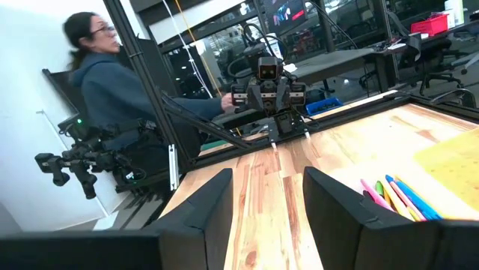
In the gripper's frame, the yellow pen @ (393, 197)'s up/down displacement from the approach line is 15 cm down.
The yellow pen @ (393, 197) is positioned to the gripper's right.
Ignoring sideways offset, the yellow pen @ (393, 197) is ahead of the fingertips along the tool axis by 20 cm.
